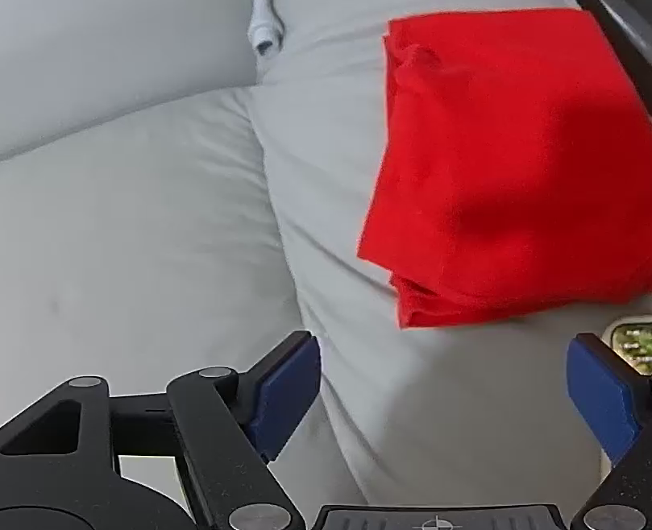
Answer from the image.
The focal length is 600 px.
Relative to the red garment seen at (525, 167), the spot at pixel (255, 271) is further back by 9 centimetres.
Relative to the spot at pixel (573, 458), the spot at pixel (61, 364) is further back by 13 centimetres.
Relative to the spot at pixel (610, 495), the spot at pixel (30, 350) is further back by 42 centimetres.
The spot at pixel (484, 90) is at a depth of 45 centimetres.
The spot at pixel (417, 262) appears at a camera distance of 42 centimetres.
